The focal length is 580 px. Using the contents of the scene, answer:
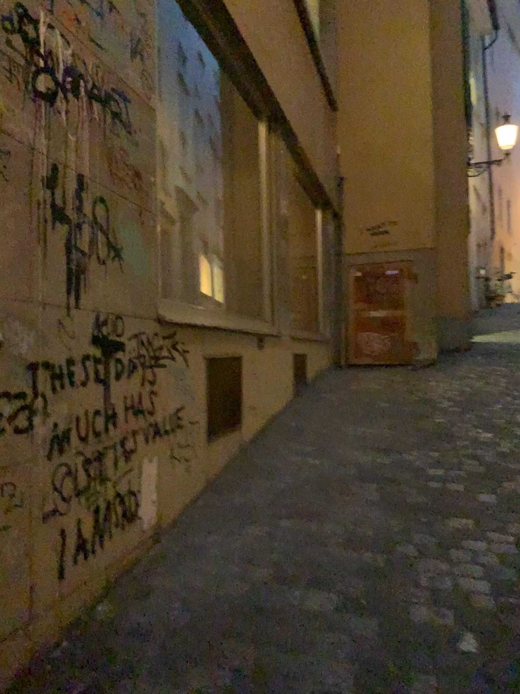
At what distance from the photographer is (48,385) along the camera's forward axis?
1.54 meters

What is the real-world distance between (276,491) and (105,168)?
5.35 ft

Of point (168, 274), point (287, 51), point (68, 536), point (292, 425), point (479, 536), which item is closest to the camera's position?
point (68, 536)

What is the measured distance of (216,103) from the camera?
3.76 meters

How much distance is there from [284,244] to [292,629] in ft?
10.4

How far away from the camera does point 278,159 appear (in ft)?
14.4

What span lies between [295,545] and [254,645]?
0.62 m

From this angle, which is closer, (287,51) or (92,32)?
(92,32)

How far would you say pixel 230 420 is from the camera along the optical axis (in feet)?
10.0

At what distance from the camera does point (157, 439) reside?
218 cm

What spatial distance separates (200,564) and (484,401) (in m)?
3.10

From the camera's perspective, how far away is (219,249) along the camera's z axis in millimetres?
3805

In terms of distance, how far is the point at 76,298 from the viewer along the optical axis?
1679 mm

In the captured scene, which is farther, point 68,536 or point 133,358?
point 133,358

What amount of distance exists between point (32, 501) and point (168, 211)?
1291 mm

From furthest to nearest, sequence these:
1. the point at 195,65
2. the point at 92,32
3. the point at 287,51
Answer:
the point at 287,51 → the point at 195,65 → the point at 92,32

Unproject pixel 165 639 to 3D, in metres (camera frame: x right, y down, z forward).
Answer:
(-0.26, 0.82, 1.59)

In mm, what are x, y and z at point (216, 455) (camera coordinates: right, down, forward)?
(-209, 573, 2854)

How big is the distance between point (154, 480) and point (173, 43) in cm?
223

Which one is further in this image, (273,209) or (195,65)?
(273,209)

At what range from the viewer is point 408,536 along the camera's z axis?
7.08 ft

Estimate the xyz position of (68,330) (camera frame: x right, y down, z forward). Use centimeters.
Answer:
(-54, -2, 164)

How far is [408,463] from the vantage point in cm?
302
